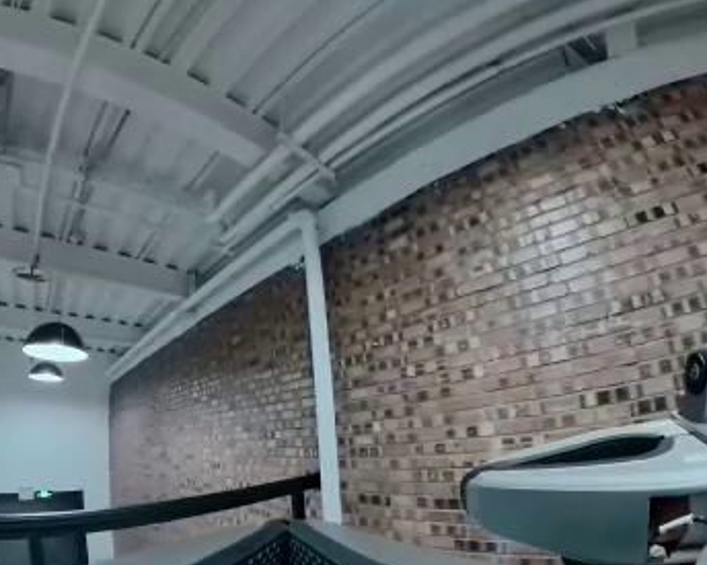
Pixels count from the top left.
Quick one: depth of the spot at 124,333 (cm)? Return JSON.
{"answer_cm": 404.5}
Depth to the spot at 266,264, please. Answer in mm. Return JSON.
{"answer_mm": 2406}
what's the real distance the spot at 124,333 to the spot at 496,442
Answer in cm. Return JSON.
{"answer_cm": 511.2}
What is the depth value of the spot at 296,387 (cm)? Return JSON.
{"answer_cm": 186.1}
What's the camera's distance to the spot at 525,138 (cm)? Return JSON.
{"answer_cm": 148.5}
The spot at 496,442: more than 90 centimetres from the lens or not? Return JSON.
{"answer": true}
